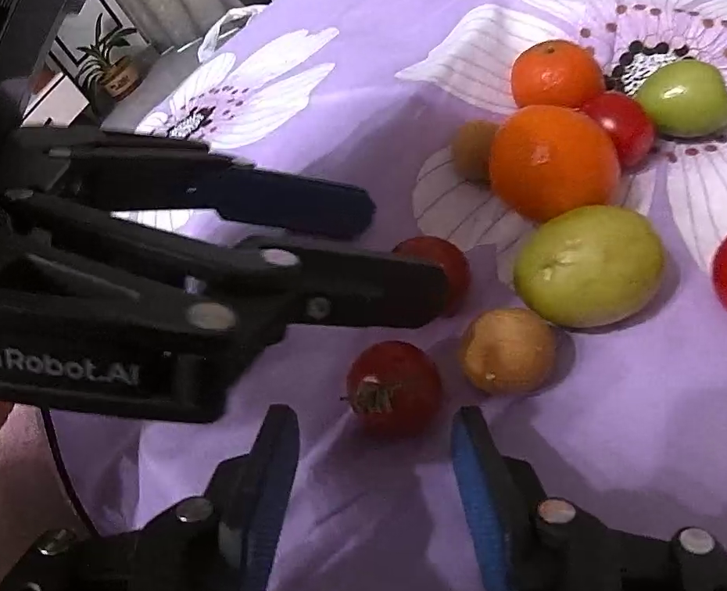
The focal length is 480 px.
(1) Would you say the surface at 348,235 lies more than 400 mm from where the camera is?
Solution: nope
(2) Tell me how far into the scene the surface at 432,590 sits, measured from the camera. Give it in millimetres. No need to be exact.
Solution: 97
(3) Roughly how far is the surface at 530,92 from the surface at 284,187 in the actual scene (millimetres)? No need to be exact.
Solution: 113
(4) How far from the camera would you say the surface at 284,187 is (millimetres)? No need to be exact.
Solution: 155
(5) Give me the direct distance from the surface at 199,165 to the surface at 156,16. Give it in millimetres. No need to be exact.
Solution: 2338
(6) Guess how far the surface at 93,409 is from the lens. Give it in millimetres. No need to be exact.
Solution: 67
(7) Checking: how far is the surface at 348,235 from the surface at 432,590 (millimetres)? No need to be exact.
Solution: 120
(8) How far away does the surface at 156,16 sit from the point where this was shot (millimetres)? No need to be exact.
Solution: 1855
